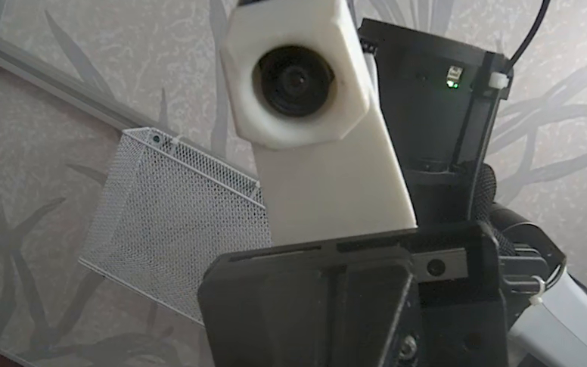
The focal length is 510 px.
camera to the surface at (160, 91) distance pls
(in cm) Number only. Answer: 75.4
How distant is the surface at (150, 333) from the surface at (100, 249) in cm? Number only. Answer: 18.2
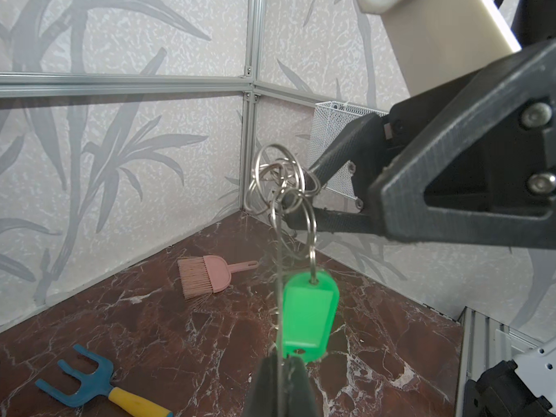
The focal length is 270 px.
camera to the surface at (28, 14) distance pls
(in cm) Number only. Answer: 43.2
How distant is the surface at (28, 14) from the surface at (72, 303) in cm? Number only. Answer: 47.8
